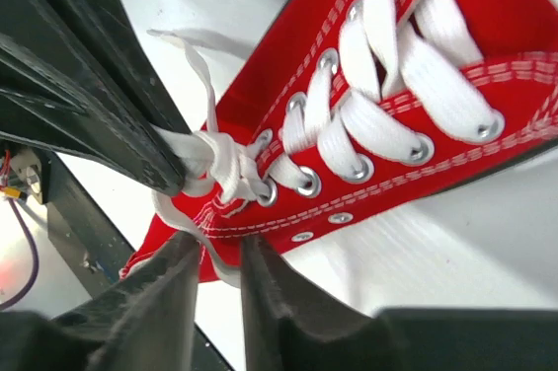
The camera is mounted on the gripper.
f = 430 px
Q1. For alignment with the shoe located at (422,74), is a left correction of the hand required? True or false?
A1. false

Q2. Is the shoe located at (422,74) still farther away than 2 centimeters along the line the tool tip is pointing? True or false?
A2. false

